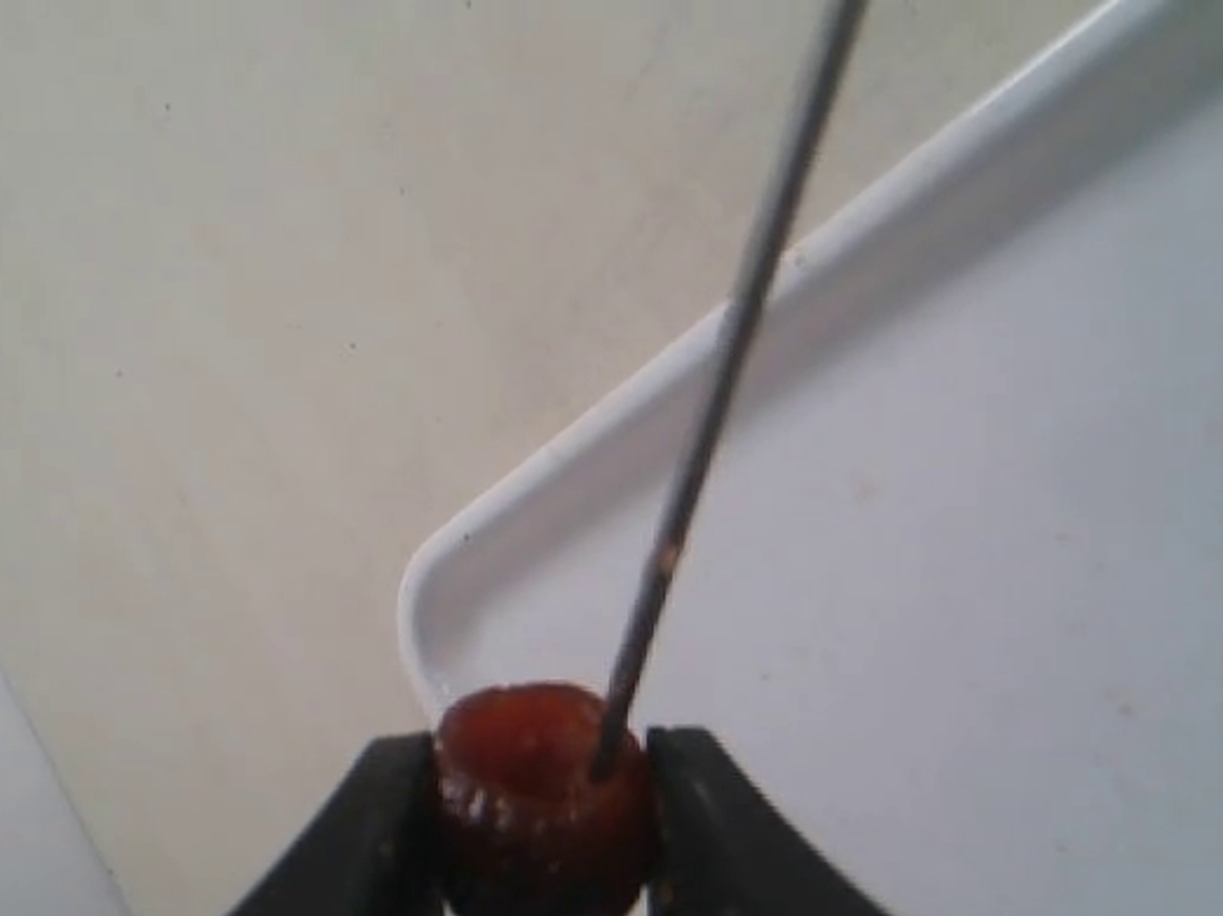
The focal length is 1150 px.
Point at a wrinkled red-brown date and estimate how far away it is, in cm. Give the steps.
Location: (551, 849)
Opposite edges: (442, 823), (652, 808)
Size in pixels = sqrt((652 - 442)**2 + (823 - 808)**2) = 211 px
True size ~ 2.0 cm
Distance from the camera = focal length * true size / size in pixels = 1150 * 2.0 / 211 = 10.9 cm
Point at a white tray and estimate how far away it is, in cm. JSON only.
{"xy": [973, 621], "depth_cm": 20.4}
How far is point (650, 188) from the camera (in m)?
0.227
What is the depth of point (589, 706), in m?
0.113
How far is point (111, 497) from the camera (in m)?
0.375
